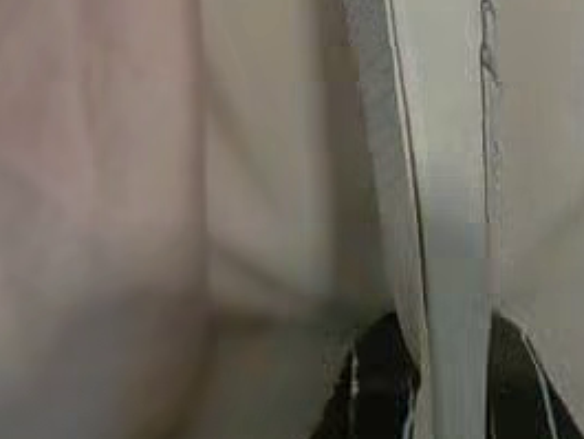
[request] Report the point-to-point distance between the spot at x=325, y=190 and the spot at x=113, y=58.
[a] 1.1 in
[b] 2.5 in
[c] 5.3 in
[reply] [a] 1.1 in
[request] what is distance between the spot at x=80, y=226 and the spot at x=481, y=164
[a] 4.5 in
[b] 1.7 in
[c] 1.1 in
[d] 2.8 in
[reply] [b] 1.7 in
[request] I need to know which of the spot at x=481, y=164 and the spot at x=325, y=190 is farther from the camera.
[a] the spot at x=481, y=164
[b] the spot at x=325, y=190
[reply] [b] the spot at x=325, y=190
